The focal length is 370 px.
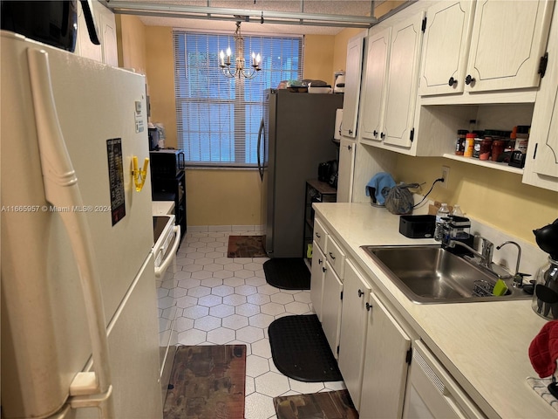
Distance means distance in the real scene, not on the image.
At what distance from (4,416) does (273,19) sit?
9.88ft

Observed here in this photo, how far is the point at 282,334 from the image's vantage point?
103 inches

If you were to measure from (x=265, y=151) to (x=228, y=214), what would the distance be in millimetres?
1076

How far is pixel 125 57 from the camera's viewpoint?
3.41 meters

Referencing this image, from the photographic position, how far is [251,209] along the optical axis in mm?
4887

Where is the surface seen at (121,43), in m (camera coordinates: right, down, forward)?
(-1.42, -1.50, 3.31)

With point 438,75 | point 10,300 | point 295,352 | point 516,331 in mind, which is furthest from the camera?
point 295,352

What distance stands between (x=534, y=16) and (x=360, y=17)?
1.42m

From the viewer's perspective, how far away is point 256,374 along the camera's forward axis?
2.24m

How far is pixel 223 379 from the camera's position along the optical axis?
2.19 meters

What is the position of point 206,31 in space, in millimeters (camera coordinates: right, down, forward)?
(-860, -2097, 4348)

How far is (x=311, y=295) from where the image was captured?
112 inches

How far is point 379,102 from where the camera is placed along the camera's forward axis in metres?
2.36

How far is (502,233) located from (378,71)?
4.16 ft

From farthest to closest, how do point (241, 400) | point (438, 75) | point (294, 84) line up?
point (294, 84)
point (241, 400)
point (438, 75)

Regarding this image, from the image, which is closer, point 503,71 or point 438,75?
point 503,71

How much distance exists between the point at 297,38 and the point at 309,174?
6.08ft

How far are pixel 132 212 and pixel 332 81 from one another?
415cm

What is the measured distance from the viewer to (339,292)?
2.10 metres

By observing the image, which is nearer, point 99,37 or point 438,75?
point 438,75

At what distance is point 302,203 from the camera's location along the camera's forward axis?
388cm

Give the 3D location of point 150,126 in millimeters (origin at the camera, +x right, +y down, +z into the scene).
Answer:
(-1421, -920, 4066)

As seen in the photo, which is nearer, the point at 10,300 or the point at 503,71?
the point at 10,300
